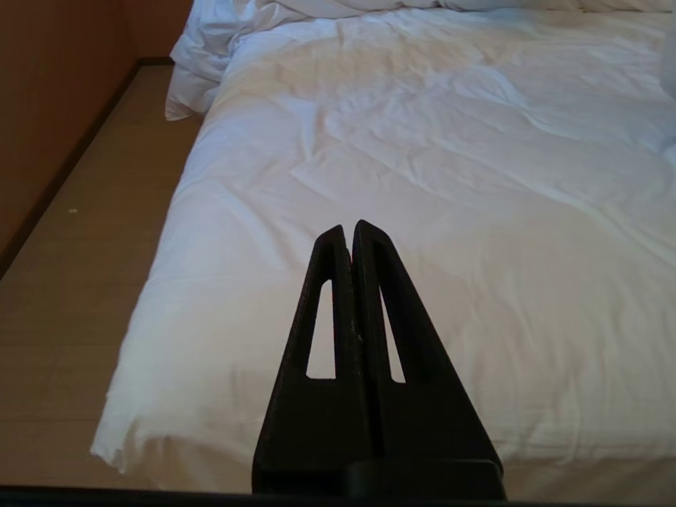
Input: Give me the range from the camera to the bed at (420, 175).
[a] 45 inches
[b] 25 inches
[c] 81 inches
Output: b
Input: What's the straight distance from the bed at (420, 175) over to point (7, 315)?
[a] 313 inches
[b] 46 inches
[c] 165 inches
[d] 87 inches
Output: b
Input: What's the length of the vector from point (490, 165) to point (43, 317)?
[a] 193 inches
[b] 46 inches
[c] 94 inches
[d] 22 inches
Output: b
Input: By what amount is point (7, 315) deeper than point (490, 165)?
[a] 20 inches
[b] 9 inches
Output: a
Input: Estimate how far from the lens point (66, 380) is.
[a] 22 inches
[b] 41 inches
Output: b
